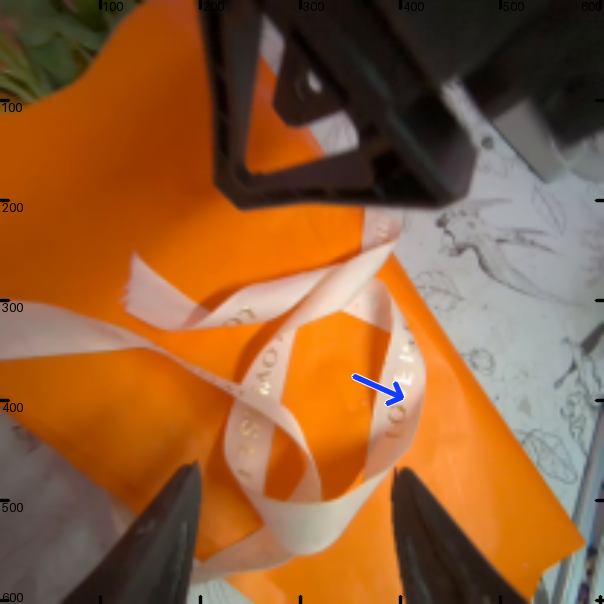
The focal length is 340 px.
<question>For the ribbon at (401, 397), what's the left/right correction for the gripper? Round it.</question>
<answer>I'd say 6 cm right.</answer>
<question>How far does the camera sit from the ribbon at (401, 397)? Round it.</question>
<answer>Estimated at 18 cm.</answer>
